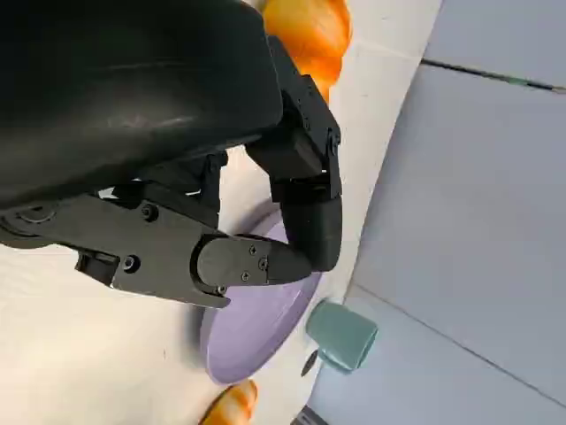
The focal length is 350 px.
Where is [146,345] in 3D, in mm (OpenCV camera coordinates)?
(-101, 95, 248)

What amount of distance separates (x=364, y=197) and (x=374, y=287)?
0.177 metres

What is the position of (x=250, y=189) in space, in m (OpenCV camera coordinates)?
(-0.030, -0.020, 0.281)

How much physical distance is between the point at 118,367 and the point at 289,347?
0.334 meters

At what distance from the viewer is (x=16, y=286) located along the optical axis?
0.504 ft

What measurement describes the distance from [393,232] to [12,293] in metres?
0.519

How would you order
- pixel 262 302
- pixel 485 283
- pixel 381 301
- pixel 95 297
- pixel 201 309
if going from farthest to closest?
pixel 381 301 > pixel 485 283 > pixel 262 302 > pixel 201 309 > pixel 95 297

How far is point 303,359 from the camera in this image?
616 mm

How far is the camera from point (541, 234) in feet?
1.477

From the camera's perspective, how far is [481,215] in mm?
491

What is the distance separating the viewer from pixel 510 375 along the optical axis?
510 mm

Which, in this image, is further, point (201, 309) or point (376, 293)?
point (376, 293)

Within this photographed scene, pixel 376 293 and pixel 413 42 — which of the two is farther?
pixel 376 293

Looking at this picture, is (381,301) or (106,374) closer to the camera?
(106,374)

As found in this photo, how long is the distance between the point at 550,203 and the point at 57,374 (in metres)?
0.534

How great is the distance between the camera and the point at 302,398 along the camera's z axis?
73.3 cm

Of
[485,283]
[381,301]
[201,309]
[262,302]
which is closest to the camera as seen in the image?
[201,309]

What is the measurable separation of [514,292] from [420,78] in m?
0.334

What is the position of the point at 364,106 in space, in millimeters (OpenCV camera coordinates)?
(91, -128, 413)

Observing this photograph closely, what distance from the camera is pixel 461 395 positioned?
56.4cm

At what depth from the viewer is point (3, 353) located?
161 millimetres

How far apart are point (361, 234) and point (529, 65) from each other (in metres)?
0.338

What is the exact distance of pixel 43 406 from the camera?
0.192 meters
